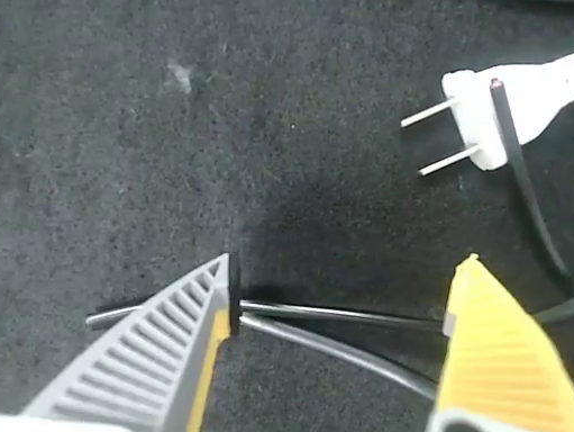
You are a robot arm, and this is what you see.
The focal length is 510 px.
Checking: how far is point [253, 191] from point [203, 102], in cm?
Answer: 2.6 cm
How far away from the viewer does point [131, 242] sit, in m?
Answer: 0.136 m
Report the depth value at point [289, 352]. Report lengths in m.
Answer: 0.144 m
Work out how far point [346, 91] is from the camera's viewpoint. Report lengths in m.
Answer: 0.127 m
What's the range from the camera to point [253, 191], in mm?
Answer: 133 mm
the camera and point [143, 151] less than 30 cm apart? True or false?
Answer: true
